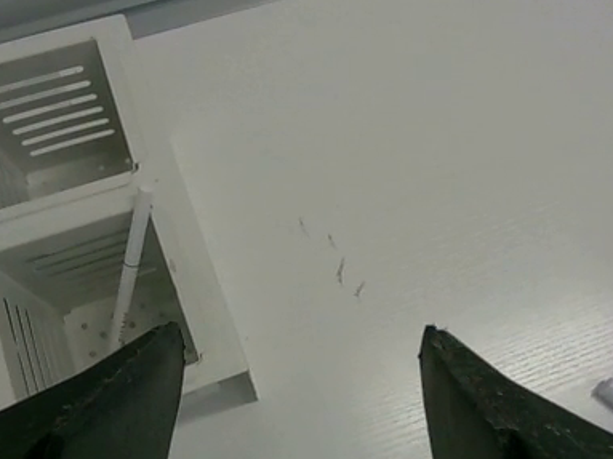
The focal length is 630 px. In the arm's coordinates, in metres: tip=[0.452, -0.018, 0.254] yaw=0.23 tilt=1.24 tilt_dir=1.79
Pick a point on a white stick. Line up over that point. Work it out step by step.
White stick: at (143, 202)
Going straight down, the gripper lands at: (308, 438)
Error right in the image ≈ -0.071 m
Error up in the image ≈ 0.086 m
Image right, in the arm's axes = (cos(yaw), sin(yaw)) = (cos(0.23), sin(0.23)) = (0.974, 0.228)
Image up, in the arm's axes = (-sin(yaw), cos(yaw)) = (-0.228, 0.974)
Move = error right × image right + error up × image up = -0.071 × (0.974, 0.228) + 0.086 × (-0.228, 0.974) = (-0.089, 0.068) m
Target = tip + move = (0.452, -0.018) + (-0.089, 0.068) = (0.363, 0.050) m
Length of the move = √((-0.089)² + 0.068²) = 0.112 m
Already lined up (within 0.02 m)? 0.112 ≥ 0.02, so no
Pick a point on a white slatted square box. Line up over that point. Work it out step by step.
White slatted square box: at (37, 138)
Going straight down, the gripper lands at: (308, 438)
Error right in the image ≈ -0.153 m
Error up in the image ≈ 0.158 m
Image right, in the arm's axes = (cos(yaw), sin(yaw)) = (cos(0.23), sin(0.23)) = (0.974, 0.228)
Image up, in the arm's axes = (-sin(yaw), cos(yaw)) = (-0.228, 0.974)
Move = error right × image right + error up × image up = -0.153 × (0.974, 0.228) + 0.158 × (-0.228, 0.974) = (-0.185, 0.119) m
Target = tip + move = (0.452, -0.018) + (-0.185, 0.119) = (0.267, 0.101) m
Length of the move = √((-0.185)² + 0.119²) = 0.220 m
Already lined up (within 0.02 m)? 0.220 ≥ 0.02, so no
